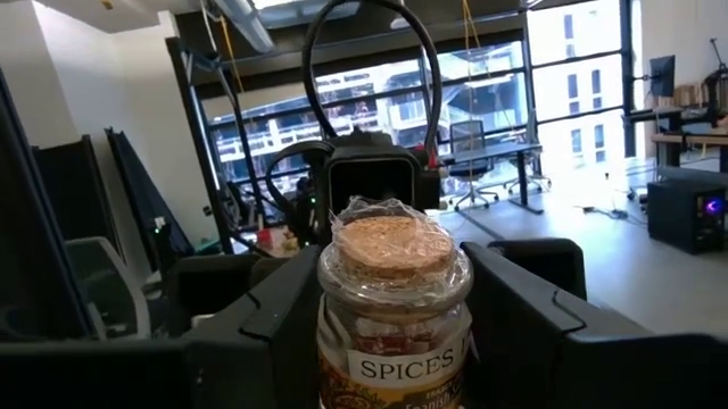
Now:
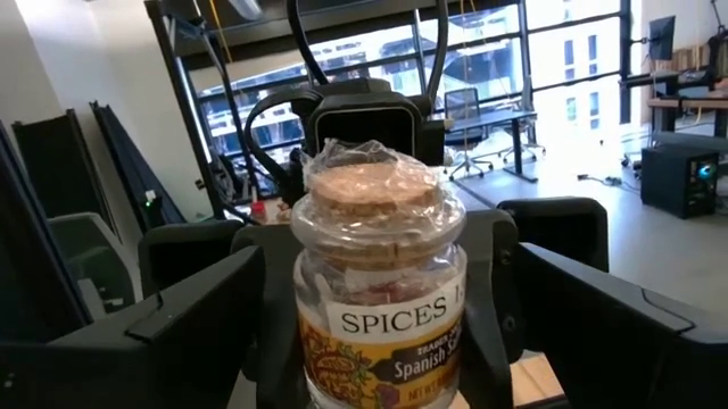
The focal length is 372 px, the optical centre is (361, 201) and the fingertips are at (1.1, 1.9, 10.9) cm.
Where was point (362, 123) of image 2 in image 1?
[369, 171]
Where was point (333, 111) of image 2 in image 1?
[344, 161]
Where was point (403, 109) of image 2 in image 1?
[404, 160]
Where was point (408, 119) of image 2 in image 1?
[409, 169]
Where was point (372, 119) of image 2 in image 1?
[377, 168]
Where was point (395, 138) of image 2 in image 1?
[397, 183]
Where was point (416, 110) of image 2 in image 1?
[416, 161]
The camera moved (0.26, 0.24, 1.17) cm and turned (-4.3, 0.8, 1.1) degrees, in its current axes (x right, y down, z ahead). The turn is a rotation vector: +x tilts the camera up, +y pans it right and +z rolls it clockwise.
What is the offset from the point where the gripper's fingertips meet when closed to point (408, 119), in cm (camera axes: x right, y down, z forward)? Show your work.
Same point in image 1: (409, 169)
Lens distortion: small, but the point shifts too little to triangulate reliably
Depth by eye ≈ 16.1 cm
Right of the camera = (x − centre x) × depth ÷ focal length = (408 − 361) × 16.1 ÷ 372 = 2.0 cm
Down from the camera = (y − centre y) × depth ÷ focal length = (119 − 201) × 16.1 ÷ 372 = -3.5 cm
Offset = (right, down, depth) − fingertips = (2.0, -3.5, 16.1) − (1.1, 1.9, 10.9) = (0.9, -5.4, 5.2) cm
If I closed now, would that point be between the fingertips? no
